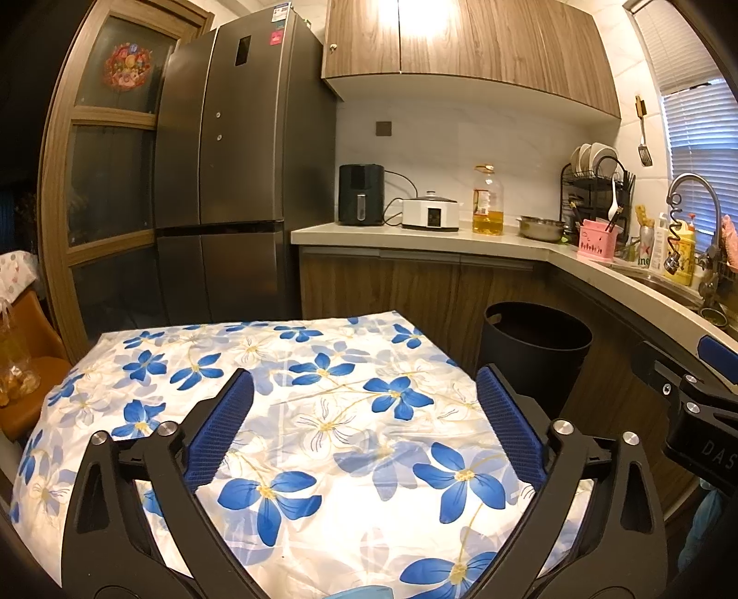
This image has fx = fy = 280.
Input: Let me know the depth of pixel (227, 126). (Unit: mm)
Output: 825
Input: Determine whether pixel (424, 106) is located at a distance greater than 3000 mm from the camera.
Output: No.
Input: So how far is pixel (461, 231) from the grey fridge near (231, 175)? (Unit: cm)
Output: 100.3
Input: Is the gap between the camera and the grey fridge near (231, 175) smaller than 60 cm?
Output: No.
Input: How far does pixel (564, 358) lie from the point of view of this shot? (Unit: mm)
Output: 343
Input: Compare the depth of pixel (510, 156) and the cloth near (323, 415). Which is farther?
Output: pixel (510, 156)
